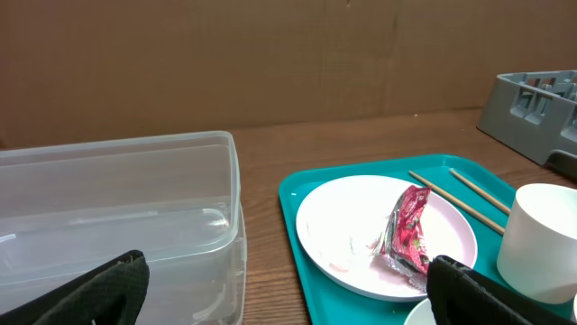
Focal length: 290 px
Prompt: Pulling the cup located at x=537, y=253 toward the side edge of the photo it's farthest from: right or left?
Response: left

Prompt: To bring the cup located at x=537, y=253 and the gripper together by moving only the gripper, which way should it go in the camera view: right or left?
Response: right

